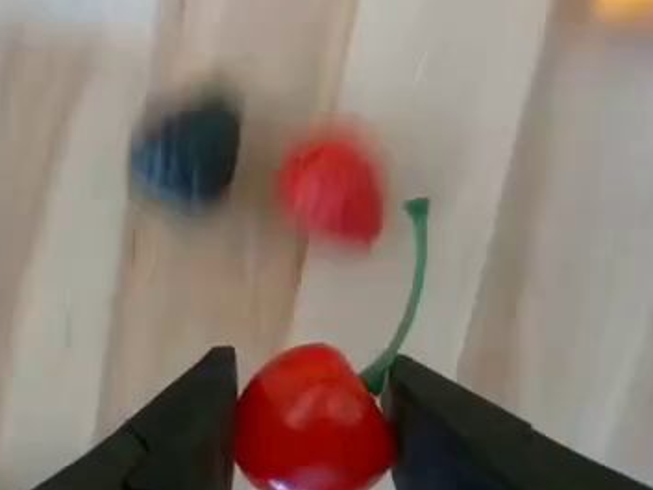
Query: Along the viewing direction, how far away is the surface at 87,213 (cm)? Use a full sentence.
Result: The surface at 87,213 lies at roughly 13.2 cm from the camera.
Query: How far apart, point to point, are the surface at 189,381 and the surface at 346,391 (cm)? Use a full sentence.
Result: The 3D distance between the surface at 189,381 and the surface at 346,391 comes to 2.4 cm.
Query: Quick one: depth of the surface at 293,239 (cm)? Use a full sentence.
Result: From the lens, the surface at 293,239 is about 14.3 cm away.
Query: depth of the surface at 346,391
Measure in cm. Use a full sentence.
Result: The z-distance from the camera to the surface at 346,391 is 9.2 cm.
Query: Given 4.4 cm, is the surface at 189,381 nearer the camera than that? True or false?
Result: False
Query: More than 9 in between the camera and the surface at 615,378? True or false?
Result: False
